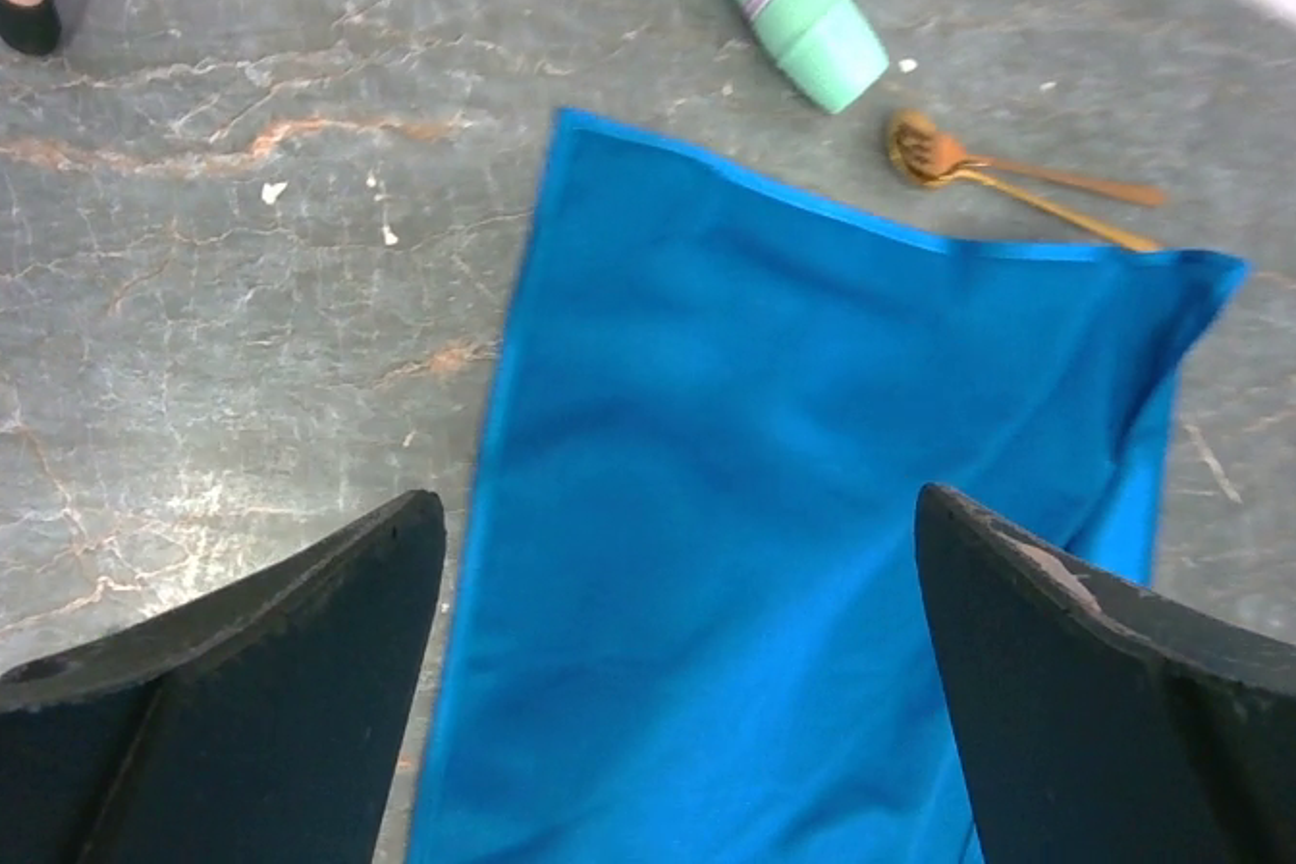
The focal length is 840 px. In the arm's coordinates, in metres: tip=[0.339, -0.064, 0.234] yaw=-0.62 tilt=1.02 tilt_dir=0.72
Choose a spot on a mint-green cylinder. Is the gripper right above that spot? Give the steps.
Mint-green cylinder: pixel (812, 29)
Spot straight below the gripper: (498, 494)
Gap right in the picture ~ 0.130 m
Gap up in the picture ~ 0.208 m
Picture right, in the arm's axes = (cos(yaw), sin(yaw)) = (cos(-0.62), sin(-0.62)) = (0.814, -0.581)
Picture up, in the arm's axes = (-sin(yaw), cos(yaw)) = (0.581, 0.814)
Move = gap right * picture right + gap up * picture up = 0.130 * (0.814, -0.581) + 0.208 * (0.581, 0.814) = (0.227, 0.094) m
Goal = tip + move = (0.339, -0.064) + (0.227, 0.094) = (0.566, 0.030) m
Length of the move = sqrt(0.227**2 + 0.094**2) = 0.246 m
Lined up (within 0.02 m)? 0.246 >= 0.02, so no
